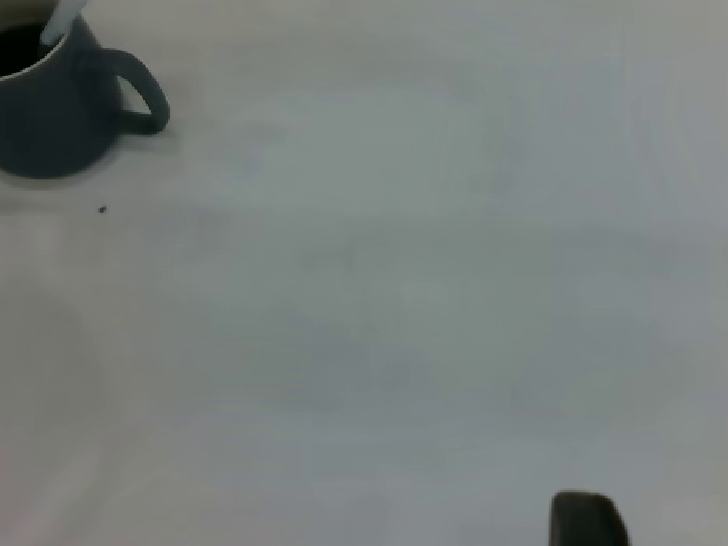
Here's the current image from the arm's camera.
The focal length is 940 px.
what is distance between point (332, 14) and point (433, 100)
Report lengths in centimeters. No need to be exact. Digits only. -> 10
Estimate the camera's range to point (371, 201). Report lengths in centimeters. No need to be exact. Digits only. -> 57
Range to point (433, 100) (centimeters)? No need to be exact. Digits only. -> 61
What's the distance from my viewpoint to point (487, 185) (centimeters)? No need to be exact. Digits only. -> 57
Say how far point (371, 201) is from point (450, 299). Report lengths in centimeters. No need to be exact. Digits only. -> 8
